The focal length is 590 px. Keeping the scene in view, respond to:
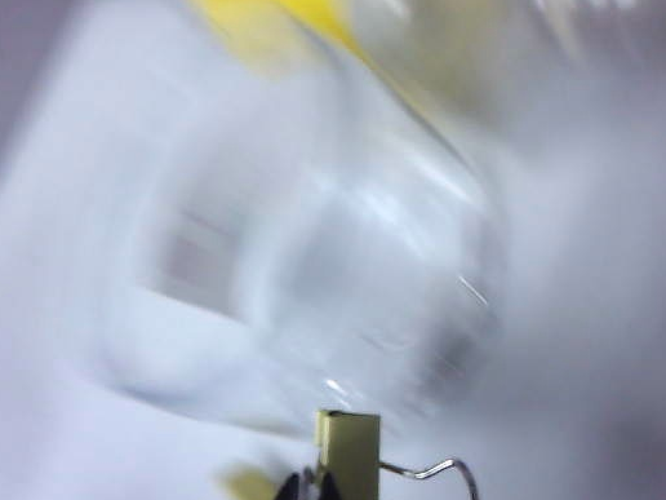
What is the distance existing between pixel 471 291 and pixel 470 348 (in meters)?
0.016

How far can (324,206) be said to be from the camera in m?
0.221

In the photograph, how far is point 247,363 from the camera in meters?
0.223

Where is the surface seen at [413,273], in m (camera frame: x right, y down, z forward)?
(0.025, 0.007, 0.179)

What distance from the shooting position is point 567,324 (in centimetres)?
14.4

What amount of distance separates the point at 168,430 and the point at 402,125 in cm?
15.3

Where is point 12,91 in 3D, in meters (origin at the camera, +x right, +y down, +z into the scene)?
(-0.342, -0.170, 0.655)

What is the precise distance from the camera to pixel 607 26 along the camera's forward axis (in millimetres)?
163

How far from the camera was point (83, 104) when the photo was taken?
1.480 ft

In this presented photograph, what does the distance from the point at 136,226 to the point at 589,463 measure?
261 mm

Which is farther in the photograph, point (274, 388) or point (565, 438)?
point (274, 388)

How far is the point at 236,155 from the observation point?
0.188 metres

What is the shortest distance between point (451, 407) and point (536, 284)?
4.1cm

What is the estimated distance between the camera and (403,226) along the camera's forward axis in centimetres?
18.8

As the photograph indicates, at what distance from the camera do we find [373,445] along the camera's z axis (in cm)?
10.3

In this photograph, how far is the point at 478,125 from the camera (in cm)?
17.9

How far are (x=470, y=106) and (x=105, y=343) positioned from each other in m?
0.218

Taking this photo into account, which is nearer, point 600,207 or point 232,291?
point 600,207

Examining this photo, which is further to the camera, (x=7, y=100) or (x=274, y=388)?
(x=7, y=100)

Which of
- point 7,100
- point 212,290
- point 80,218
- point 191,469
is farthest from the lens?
point 7,100

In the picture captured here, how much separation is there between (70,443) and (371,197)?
196 millimetres

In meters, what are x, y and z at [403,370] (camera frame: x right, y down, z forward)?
(0.021, 0.035, 0.170)

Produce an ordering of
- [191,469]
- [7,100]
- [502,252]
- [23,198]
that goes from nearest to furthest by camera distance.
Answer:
[502,252] < [191,469] < [23,198] < [7,100]
